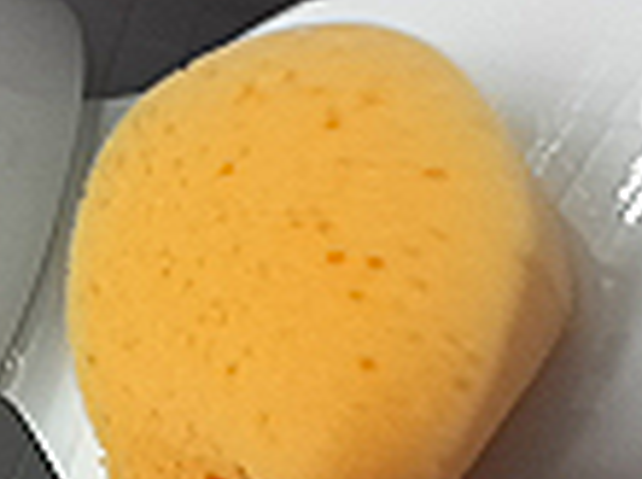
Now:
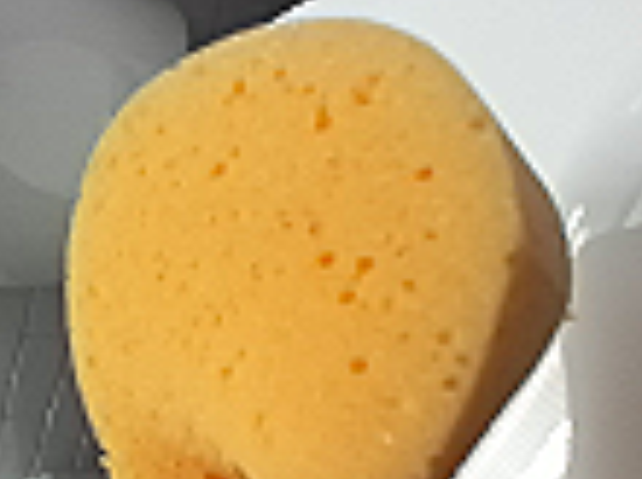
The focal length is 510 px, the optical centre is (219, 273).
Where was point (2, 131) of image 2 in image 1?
out of view
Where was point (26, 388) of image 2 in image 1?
out of view
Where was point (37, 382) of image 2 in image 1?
out of view
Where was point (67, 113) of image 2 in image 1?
out of view
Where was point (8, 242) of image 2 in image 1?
out of view
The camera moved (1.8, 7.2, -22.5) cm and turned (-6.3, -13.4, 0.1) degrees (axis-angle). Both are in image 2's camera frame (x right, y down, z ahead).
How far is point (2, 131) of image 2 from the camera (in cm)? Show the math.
In image 1: out of view, so can't triangulate
Estimated depth ~ 48.1 cm
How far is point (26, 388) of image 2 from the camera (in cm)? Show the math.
In image 1: out of view, so can't triangulate
Estimated depth ~ 83.9 cm
